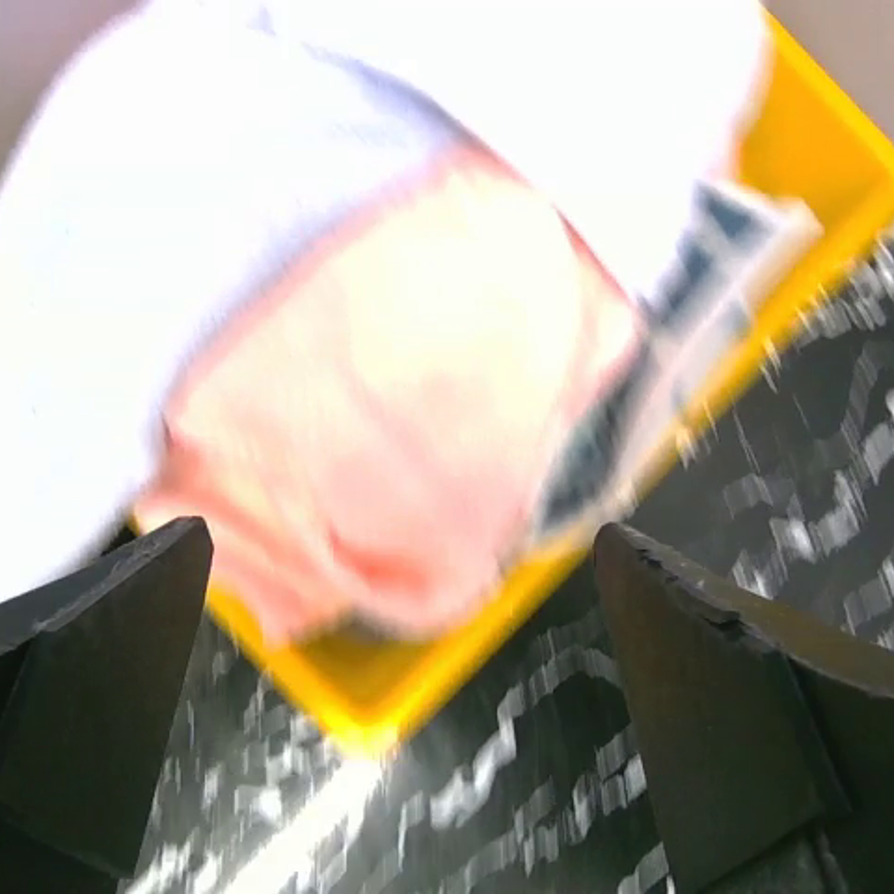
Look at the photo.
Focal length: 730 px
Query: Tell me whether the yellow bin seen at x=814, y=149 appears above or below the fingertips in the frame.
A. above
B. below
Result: A.
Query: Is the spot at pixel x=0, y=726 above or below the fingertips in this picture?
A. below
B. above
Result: A.
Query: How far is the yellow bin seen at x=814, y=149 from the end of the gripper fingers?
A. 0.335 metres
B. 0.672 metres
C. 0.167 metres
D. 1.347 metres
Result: A.
